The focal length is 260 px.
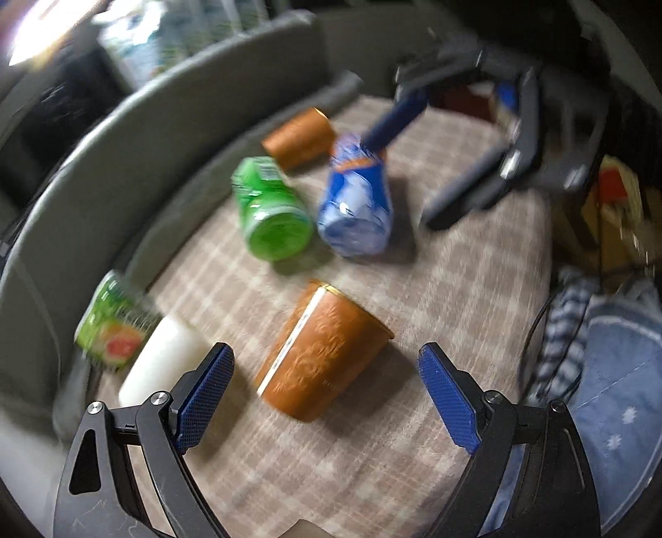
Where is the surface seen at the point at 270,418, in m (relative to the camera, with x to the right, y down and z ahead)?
(-0.049, 0.124, 0.193)

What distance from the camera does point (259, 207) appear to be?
22.4cm

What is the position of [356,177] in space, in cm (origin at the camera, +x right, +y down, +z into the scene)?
(2.7, -8.9, 22.0)

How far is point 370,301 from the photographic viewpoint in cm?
22.7

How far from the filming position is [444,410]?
80 mm

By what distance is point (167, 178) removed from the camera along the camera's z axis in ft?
0.95

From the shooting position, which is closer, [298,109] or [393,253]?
[393,253]

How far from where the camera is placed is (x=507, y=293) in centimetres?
20.2

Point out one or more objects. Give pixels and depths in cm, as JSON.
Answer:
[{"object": "white cup", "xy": [166, 359], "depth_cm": 16.5}, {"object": "soft checked cushion", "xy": [455, 289], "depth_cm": 21.5}]

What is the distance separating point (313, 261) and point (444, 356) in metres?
0.18

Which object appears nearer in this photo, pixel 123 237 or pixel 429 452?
pixel 429 452

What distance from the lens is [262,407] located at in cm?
19.9

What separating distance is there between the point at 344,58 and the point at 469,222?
0.48m

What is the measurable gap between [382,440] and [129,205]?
1.293 feet

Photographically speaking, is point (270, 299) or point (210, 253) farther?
point (210, 253)

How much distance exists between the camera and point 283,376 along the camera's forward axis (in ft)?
0.51

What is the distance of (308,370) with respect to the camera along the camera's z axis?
0.494ft

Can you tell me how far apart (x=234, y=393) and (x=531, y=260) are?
33.3 centimetres
